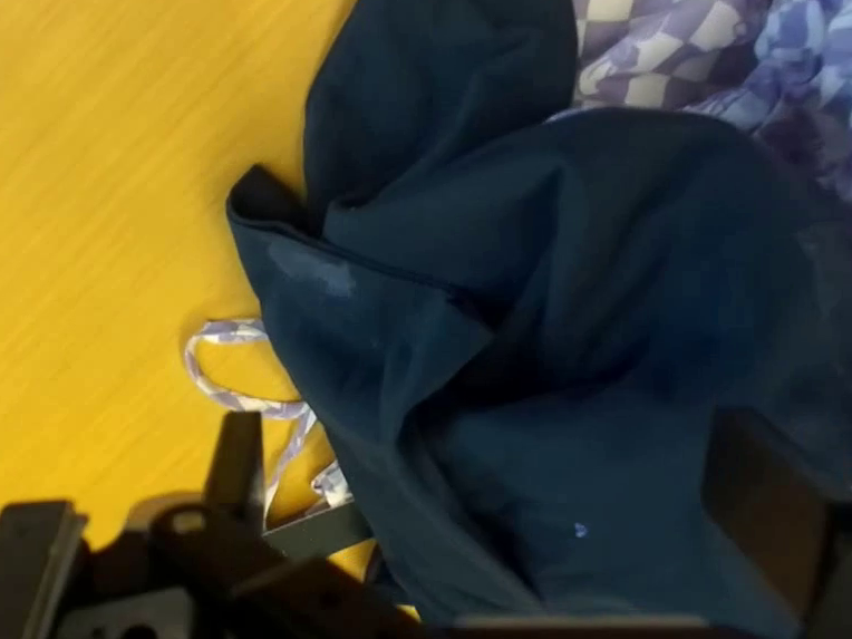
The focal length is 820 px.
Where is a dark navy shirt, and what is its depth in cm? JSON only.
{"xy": [589, 330], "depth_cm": 25.2}
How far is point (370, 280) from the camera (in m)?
0.274
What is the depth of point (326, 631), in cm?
8.3
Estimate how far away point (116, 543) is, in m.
0.114
